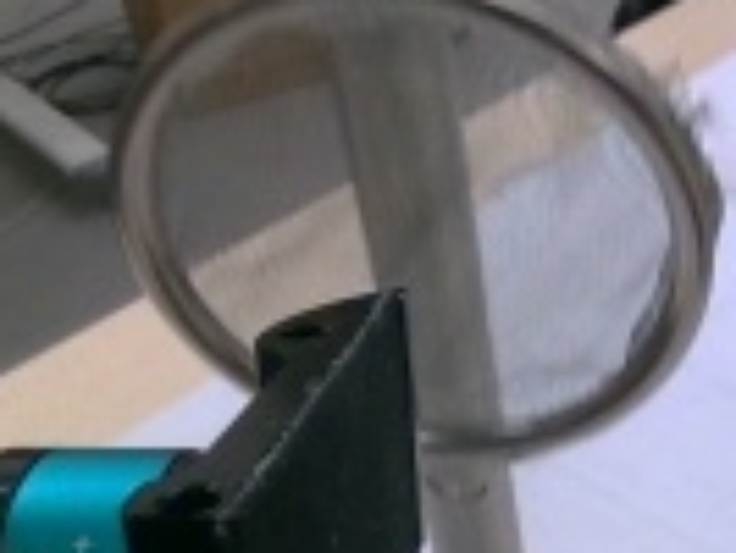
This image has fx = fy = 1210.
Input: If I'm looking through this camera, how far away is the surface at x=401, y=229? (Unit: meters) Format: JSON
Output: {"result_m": 0.180}
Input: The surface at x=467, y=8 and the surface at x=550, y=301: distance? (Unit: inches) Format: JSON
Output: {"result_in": 1.8}
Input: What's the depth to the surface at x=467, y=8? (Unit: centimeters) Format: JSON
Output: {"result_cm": 15.9}
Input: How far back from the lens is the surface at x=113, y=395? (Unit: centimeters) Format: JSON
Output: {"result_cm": 49.0}
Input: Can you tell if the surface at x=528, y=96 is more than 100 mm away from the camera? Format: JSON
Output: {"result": true}
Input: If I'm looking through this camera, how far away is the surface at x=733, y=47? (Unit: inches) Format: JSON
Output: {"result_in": 26.6}
